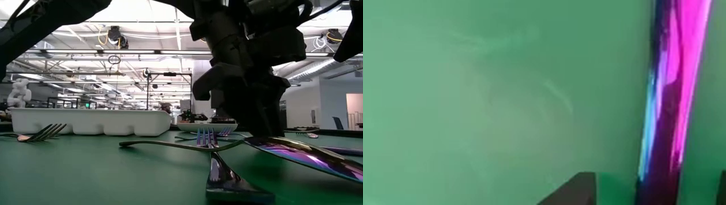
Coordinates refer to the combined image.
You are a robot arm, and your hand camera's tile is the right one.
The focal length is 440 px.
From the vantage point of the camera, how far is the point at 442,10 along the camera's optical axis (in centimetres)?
11.5

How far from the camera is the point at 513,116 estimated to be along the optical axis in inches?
4.27

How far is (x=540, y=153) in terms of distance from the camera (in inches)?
4.18

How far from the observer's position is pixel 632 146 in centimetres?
10.1

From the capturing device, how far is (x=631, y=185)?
100mm

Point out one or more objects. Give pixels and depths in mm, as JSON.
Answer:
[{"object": "green counter", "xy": [392, 71], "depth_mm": 117}, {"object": "iridescent knife", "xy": [674, 71], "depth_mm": 98}]

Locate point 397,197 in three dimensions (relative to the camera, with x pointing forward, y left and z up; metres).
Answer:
(0.115, 0.035, -0.023)

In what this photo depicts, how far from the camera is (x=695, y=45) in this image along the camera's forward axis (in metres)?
0.097

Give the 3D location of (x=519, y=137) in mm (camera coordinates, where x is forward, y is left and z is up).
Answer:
(108, 5, -8)

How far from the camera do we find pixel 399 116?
116 millimetres

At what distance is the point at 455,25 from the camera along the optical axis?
0.374ft

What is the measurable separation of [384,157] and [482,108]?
0.028 meters

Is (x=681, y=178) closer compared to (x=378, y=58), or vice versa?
(x=681, y=178)

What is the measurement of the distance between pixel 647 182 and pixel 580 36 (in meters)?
0.038
